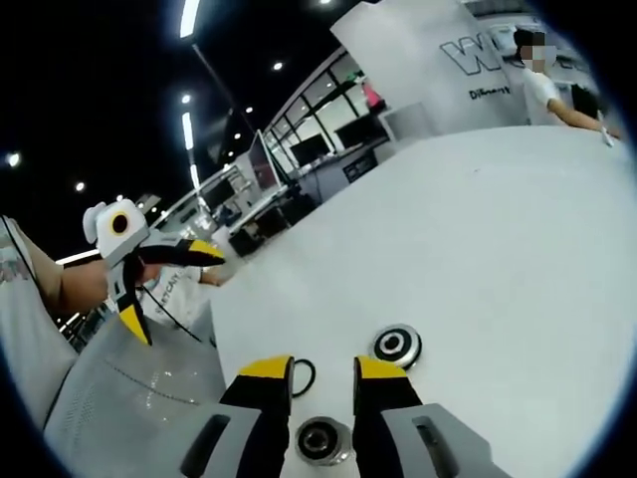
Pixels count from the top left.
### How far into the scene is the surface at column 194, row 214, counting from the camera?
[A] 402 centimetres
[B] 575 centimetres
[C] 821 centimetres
[A] 402 centimetres

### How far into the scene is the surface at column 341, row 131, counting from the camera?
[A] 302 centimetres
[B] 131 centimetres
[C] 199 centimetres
[A] 302 centimetres

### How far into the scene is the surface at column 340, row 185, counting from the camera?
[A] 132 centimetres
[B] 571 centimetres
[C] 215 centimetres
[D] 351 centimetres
[C] 215 centimetres

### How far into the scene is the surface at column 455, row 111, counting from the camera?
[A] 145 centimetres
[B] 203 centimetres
[A] 145 centimetres

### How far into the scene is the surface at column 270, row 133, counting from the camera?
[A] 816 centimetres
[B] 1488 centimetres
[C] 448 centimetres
[C] 448 centimetres

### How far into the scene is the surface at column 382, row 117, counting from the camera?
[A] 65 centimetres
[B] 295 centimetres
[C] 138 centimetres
[C] 138 centimetres

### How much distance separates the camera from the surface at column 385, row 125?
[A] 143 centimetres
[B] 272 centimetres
[A] 143 centimetres

